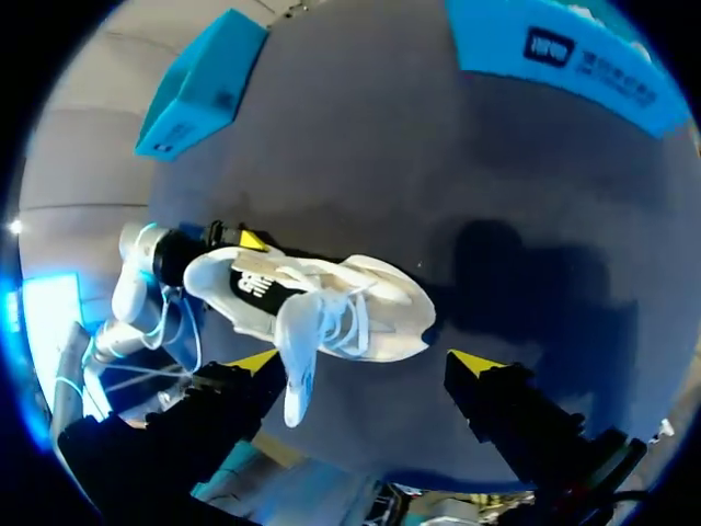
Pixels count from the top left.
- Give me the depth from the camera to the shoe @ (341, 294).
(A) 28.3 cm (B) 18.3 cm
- (B)
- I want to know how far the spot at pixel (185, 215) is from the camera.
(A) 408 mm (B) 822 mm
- (A)
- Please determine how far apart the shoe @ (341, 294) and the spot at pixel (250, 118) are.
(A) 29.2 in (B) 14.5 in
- (B)
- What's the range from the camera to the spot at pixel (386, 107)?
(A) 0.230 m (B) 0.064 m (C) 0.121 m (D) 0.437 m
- (A)
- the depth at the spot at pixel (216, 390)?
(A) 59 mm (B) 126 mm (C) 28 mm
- (A)
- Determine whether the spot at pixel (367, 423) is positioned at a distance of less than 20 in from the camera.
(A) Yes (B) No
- (A)
